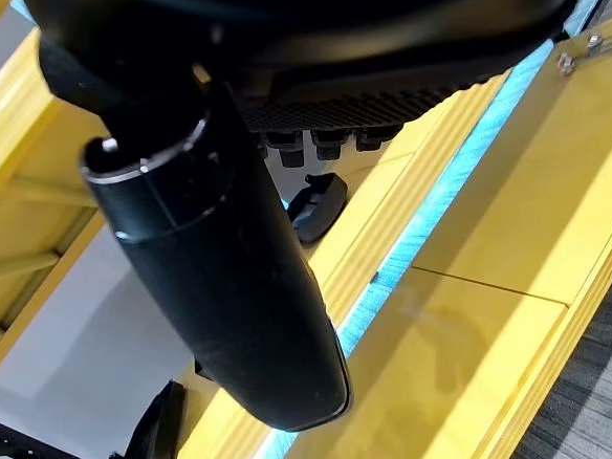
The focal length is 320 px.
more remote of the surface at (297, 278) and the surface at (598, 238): The surface at (598, 238)
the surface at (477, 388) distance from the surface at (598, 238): 30.0 cm
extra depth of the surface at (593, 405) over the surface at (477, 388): 10.2 cm
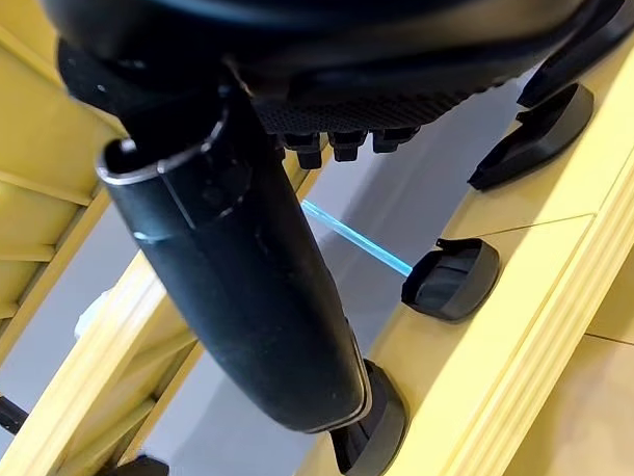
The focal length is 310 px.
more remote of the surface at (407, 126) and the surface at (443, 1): The surface at (407, 126)
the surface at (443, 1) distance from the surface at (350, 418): 10.0 cm
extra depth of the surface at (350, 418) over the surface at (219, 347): 2.5 cm
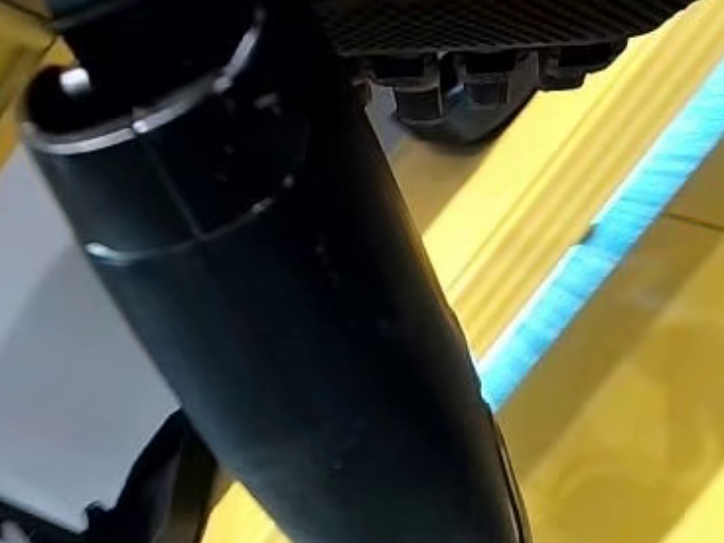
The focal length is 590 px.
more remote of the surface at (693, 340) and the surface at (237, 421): The surface at (693, 340)
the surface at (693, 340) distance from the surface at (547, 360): 21.0 cm
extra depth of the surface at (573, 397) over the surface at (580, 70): 56.8 cm
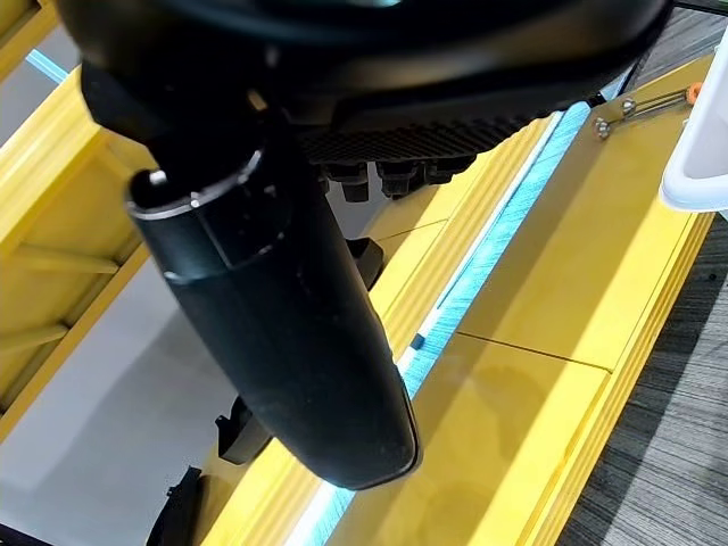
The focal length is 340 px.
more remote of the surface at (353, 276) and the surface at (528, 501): The surface at (528, 501)
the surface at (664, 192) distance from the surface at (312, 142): 46.4 cm
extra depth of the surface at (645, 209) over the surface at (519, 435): 10.4 cm
